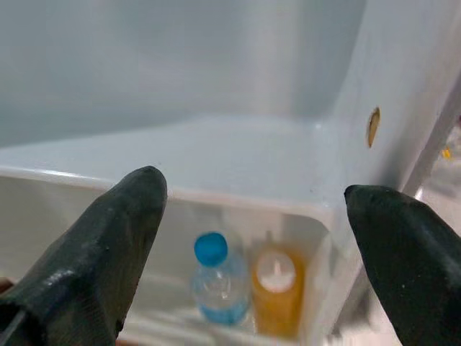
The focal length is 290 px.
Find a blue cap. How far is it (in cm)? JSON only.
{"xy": [210, 248], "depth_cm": 26.8}
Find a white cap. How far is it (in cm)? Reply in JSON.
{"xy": [276, 273], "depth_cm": 27.6}
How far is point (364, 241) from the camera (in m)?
0.09
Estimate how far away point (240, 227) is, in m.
0.32
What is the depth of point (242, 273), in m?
0.30
